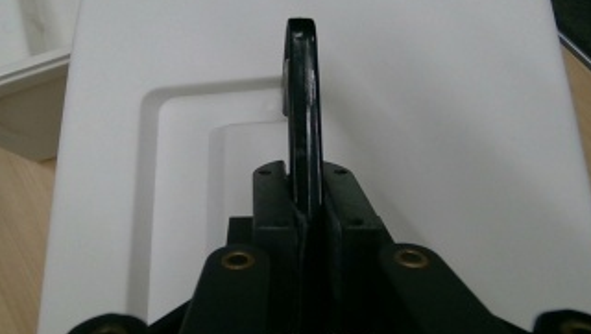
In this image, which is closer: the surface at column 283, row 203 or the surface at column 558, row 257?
The surface at column 283, row 203
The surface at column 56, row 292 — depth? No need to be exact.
Around 12 cm
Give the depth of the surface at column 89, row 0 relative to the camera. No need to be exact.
Around 16 cm
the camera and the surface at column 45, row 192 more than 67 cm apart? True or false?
False
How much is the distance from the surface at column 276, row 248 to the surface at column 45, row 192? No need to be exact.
Around 33 cm
